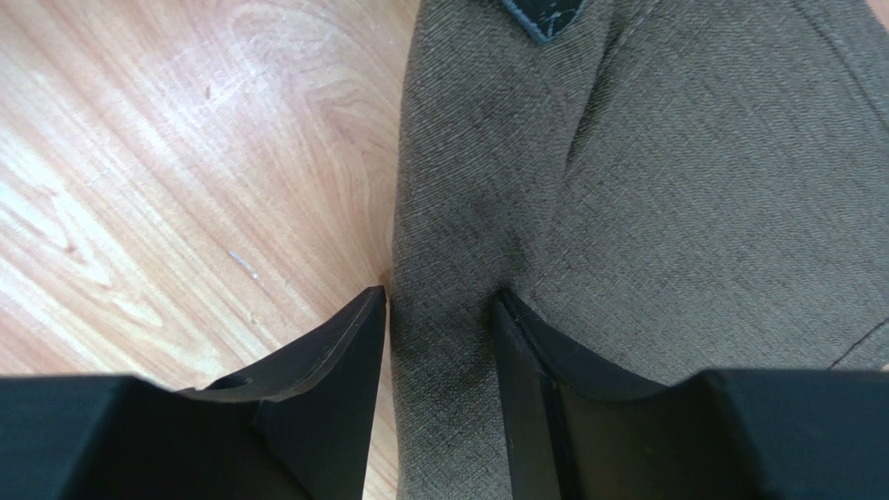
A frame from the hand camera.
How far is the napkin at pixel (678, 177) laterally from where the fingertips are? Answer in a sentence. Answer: I'd say 3.3 inches to the right.
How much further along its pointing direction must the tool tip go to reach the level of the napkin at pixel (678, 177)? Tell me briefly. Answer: 1.4 inches along the approach axis.
